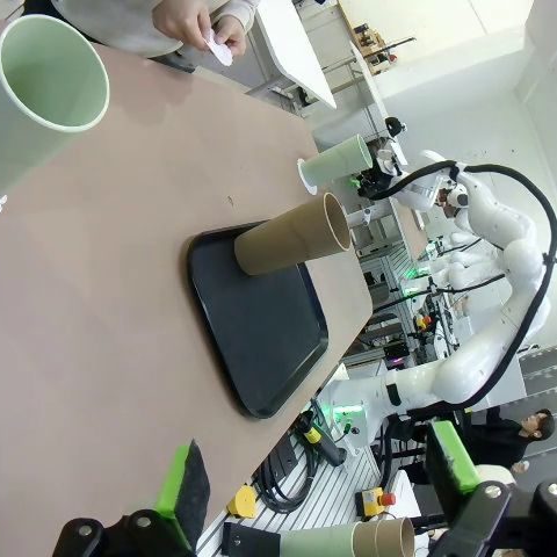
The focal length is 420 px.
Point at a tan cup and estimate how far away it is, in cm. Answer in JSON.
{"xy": [312, 231], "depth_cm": 54.9}
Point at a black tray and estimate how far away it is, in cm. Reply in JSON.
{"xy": [266, 322], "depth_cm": 64.1}
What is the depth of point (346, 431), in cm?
101.9
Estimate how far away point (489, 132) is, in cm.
437.9
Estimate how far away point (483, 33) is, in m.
3.638
